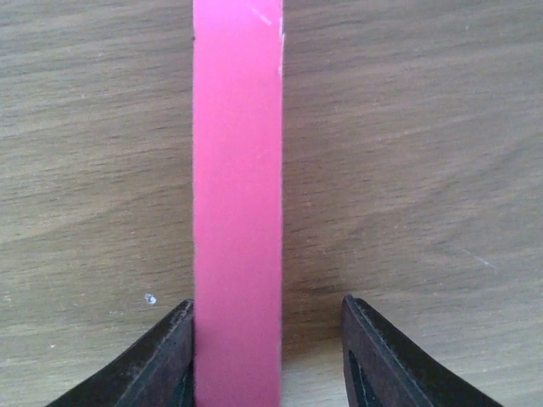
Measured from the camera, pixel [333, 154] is 9.5 centimeters away.
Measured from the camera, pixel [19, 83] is 9.3 centimeters away.
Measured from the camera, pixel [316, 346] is 9.7 centimeters away.
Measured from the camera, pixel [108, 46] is 9.3 centimeters away.
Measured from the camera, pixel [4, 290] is 9.6 centimeters away.
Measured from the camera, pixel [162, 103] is 9.4 centimeters away.
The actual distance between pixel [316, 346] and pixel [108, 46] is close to 10.5 centimeters.
